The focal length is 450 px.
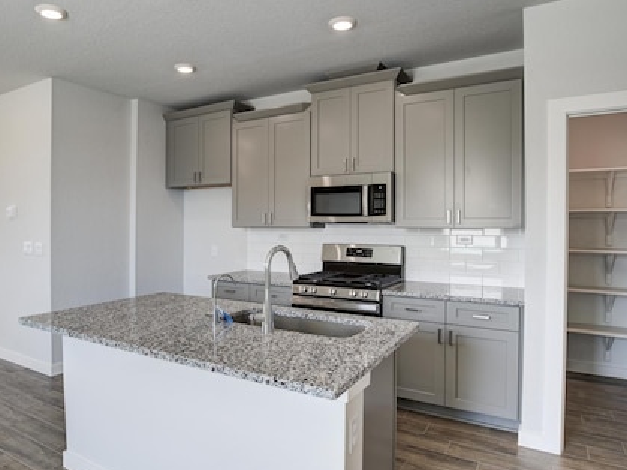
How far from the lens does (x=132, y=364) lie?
2084 mm

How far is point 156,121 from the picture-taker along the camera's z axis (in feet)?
15.5

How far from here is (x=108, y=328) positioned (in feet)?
6.50

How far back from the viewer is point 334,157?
3881 mm

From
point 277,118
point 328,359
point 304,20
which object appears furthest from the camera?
point 277,118

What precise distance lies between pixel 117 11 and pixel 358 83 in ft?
6.35

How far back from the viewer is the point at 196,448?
1.93 m

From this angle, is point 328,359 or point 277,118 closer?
point 328,359

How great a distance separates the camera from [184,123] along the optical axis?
4681 millimetres

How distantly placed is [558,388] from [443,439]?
75 centimetres

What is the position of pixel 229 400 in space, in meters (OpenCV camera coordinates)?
(-0.35, 0.68, 1.83)

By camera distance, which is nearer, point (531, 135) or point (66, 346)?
point (66, 346)

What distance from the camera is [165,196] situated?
15.9 feet

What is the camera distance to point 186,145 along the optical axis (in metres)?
4.68

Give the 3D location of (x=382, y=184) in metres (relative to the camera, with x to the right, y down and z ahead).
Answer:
(0.53, -0.41, 3.69)

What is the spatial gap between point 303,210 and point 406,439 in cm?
199

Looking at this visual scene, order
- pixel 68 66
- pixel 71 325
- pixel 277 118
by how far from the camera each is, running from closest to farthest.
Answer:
pixel 71 325 → pixel 68 66 → pixel 277 118

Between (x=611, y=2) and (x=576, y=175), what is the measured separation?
1987 millimetres

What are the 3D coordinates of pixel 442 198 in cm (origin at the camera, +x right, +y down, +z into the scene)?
(95, -28, 354)

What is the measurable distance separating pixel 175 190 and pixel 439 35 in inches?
125

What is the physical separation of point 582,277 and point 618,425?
1.46 meters

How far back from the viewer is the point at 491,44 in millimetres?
3384

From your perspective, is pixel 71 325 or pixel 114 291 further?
pixel 114 291
